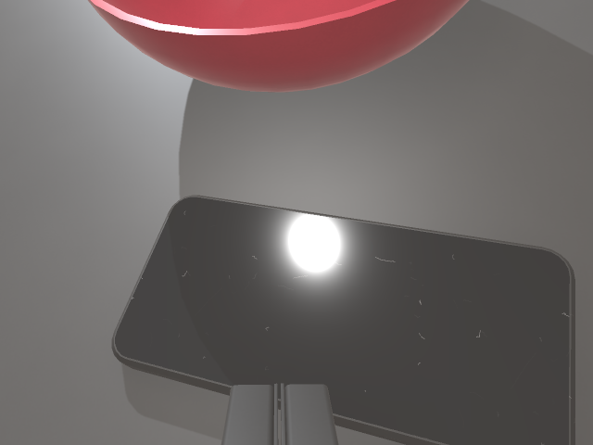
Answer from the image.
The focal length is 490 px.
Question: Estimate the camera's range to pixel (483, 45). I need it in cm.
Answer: 22.1

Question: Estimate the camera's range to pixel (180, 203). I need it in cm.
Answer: 19.0

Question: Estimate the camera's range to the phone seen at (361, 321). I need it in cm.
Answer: 15.5

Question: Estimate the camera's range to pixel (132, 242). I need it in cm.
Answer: 19.4

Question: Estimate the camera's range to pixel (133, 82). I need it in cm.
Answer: 24.4

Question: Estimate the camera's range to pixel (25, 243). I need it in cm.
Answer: 20.1

